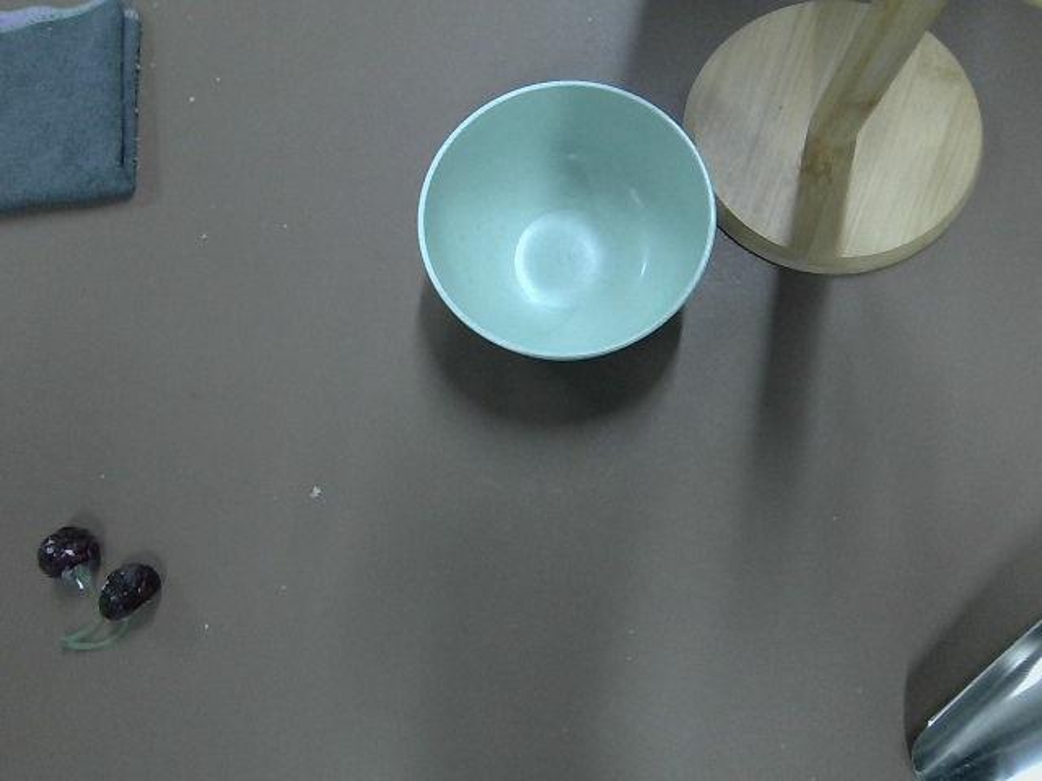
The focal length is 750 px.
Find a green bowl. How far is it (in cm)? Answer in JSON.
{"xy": [570, 212], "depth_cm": 38.7}
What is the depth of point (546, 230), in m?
0.387
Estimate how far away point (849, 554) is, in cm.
35.3
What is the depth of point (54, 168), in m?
0.416
